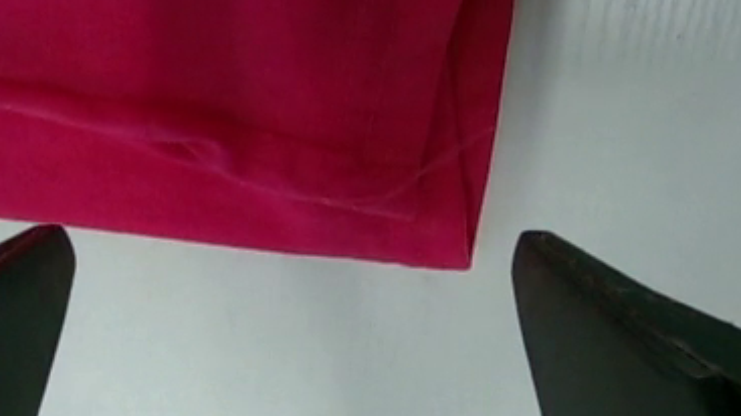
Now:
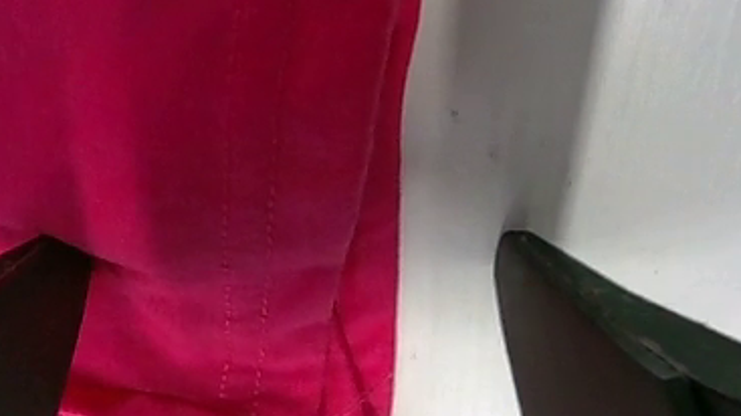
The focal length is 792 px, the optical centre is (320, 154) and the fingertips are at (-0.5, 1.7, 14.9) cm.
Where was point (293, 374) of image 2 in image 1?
[405, 114]
